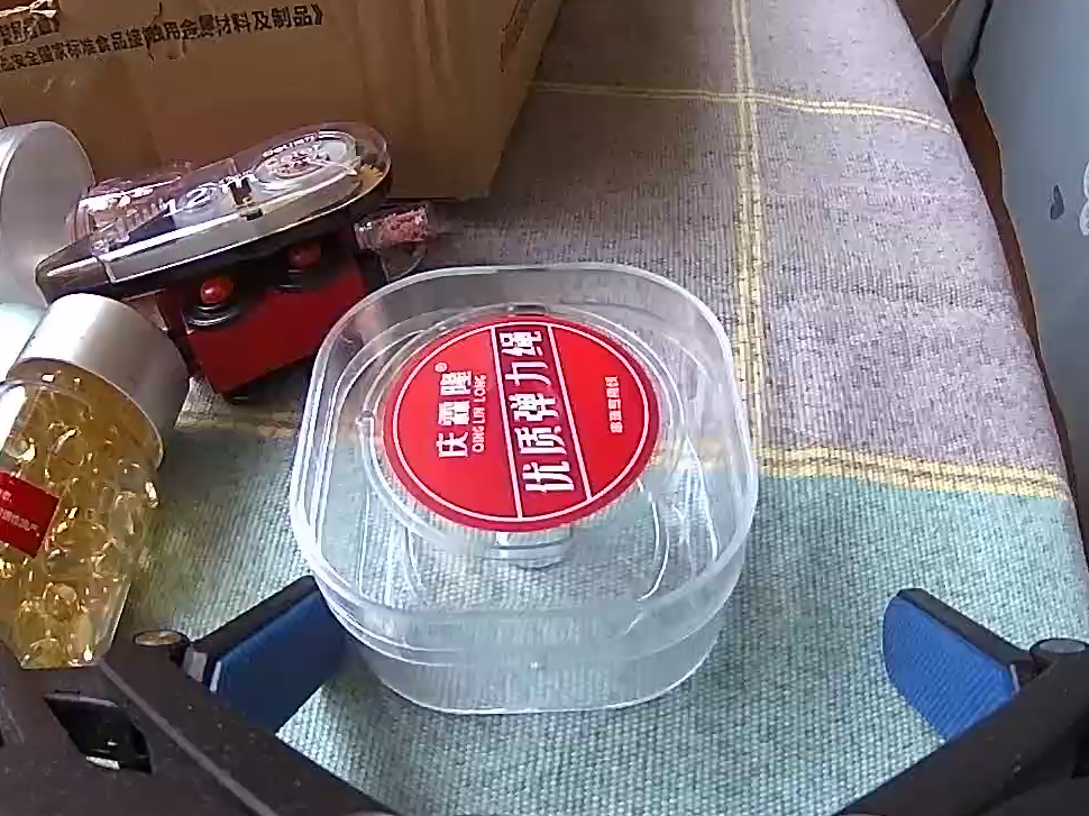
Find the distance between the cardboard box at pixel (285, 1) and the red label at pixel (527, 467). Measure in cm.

It comes to 13.8 centimetres.

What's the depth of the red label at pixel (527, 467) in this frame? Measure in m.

It's about 0.117 metres away.

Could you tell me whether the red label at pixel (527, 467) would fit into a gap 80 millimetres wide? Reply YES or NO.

YES

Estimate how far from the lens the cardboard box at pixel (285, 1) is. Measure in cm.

Close to 17.4 centimetres.

